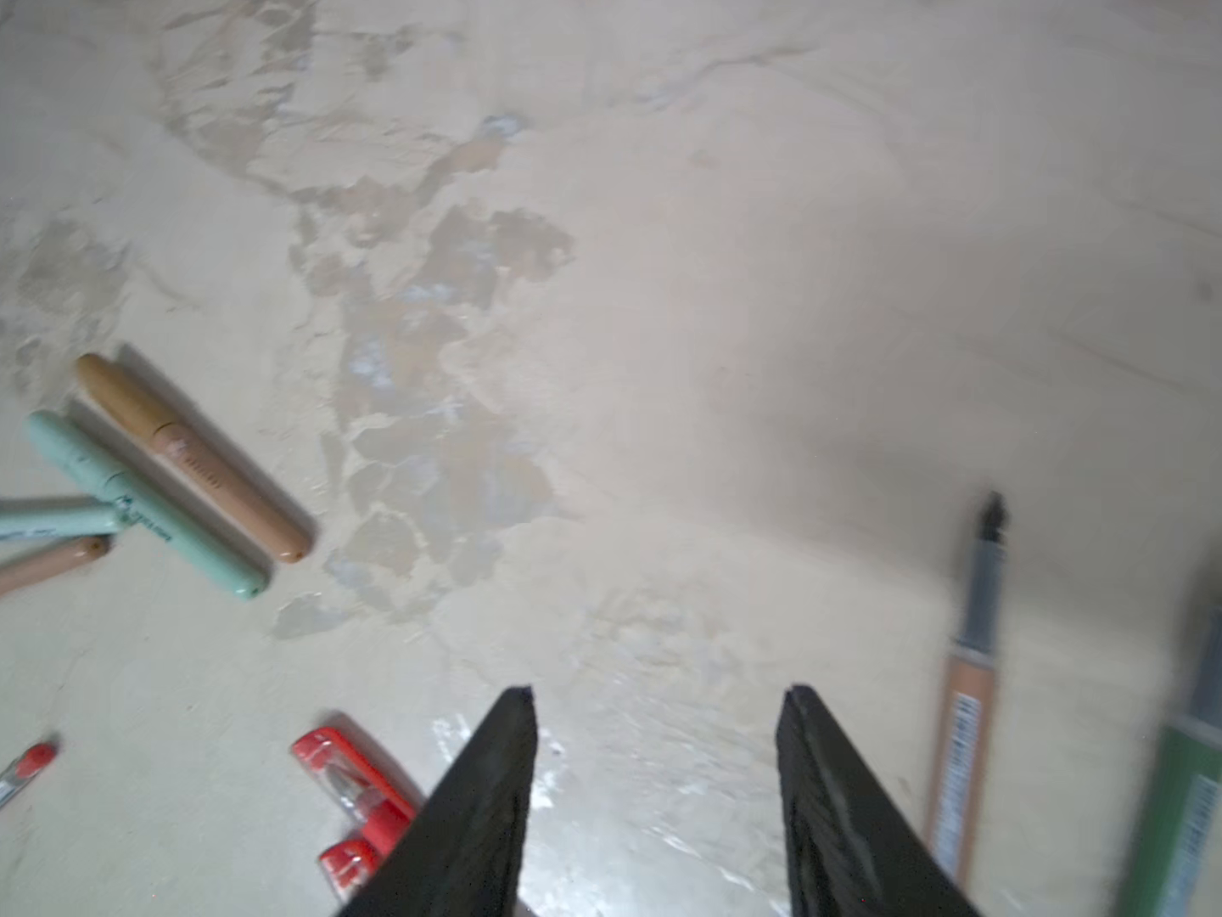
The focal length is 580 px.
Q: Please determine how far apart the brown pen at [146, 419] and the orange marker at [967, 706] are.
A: About 0.305 m apart.
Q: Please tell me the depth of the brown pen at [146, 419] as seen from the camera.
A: About 0.229 m from the camera.
